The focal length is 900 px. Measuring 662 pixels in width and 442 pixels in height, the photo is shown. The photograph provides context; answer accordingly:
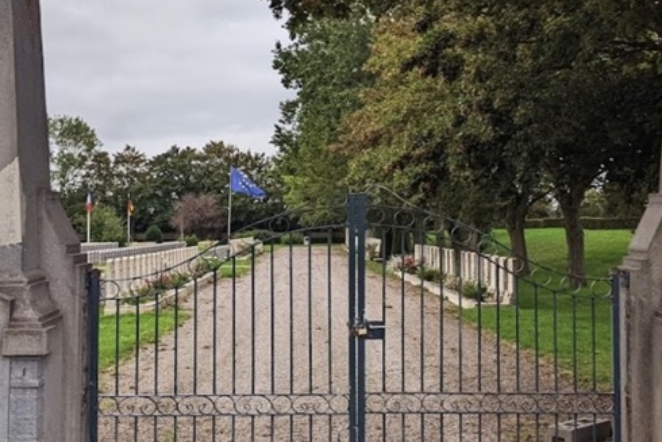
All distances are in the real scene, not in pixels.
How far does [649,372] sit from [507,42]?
1041 centimetres

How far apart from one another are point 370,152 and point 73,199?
50733 mm

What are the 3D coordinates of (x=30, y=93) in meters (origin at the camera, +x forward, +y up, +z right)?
(6.75, 0.96, -2.25)

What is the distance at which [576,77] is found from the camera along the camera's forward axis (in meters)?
14.9

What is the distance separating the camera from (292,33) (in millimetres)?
10640

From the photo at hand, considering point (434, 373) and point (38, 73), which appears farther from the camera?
point (434, 373)

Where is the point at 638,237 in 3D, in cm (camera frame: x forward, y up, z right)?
(690, -12, 237)

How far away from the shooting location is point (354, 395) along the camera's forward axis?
725cm

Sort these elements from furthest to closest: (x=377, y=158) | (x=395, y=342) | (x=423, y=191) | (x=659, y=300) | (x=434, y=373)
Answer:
(x=377, y=158) → (x=423, y=191) → (x=395, y=342) → (x=434, y=373) → (x=659, y=300)

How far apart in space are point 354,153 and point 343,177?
9.30 meters

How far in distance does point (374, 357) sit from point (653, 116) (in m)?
5.92

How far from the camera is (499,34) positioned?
16.2 meters

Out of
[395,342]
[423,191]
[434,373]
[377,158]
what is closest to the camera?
[434,373]

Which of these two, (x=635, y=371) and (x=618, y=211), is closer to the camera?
(x=635, y=371)

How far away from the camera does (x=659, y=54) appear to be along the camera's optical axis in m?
13.9

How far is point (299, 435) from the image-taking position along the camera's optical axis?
9676mm

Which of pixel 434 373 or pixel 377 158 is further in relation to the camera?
pixel 377 158

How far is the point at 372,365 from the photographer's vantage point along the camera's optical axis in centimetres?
1345

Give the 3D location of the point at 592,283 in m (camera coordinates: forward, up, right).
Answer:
(7.20, -0.49, 2.10)

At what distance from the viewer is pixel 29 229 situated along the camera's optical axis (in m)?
6.58

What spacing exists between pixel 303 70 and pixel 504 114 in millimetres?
28919

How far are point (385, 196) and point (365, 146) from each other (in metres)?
3.20

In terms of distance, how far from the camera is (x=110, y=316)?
19052 millimetres
